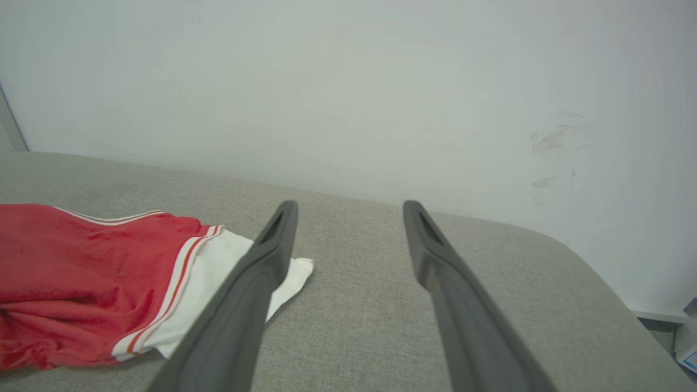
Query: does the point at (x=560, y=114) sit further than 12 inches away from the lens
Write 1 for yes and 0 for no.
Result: 1
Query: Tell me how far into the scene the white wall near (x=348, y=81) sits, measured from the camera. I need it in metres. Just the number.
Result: 0.524
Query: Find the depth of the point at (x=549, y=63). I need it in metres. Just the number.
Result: 0.458
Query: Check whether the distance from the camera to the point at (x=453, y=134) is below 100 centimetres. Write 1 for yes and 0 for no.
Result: 1
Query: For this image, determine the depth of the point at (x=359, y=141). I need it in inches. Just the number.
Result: 22.6
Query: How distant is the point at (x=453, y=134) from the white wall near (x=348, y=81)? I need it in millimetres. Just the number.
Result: 237
